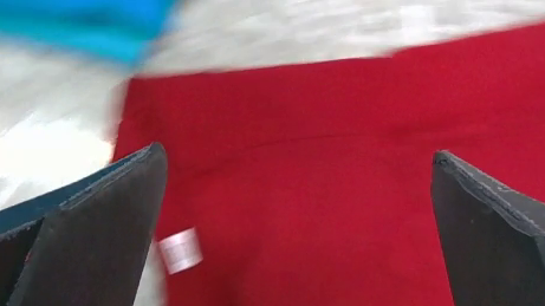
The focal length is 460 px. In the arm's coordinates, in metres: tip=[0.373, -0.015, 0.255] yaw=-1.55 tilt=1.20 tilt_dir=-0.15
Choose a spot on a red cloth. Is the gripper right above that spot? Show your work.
Red cloth: pixel (318, 287)
Going straight down, the gripper lands at: (188, 202)
Offset right in the picture ≈ 0.112 m
Offset up in the picture ≈ -0.064 m
Picture right, in the arm's axes = (cos(yaw), sin(yaw)) = (cos(-1.55), sin(-1.55)) = (0.021, -1.000)
Picture up, in the arm's axes = (-sin(yaw), cos(yaw)) = (1.000, 0.021)
Move = offset right × picture right + offset up × picture up = 0.112 × (0.021, -1.000) + (-0.064) × (1.000, 0.021) = (-0.062, -0.113) m
Target = tip + move = (0.373, -0.015) + (-0.062, -0.113) = (0.311, -0.128) m
Length of the move = √((-0.062)² + (-0.113)²) = 0.129 m
Lined up (within 0.02 m)? 0.129 ≥ 0.02, so no
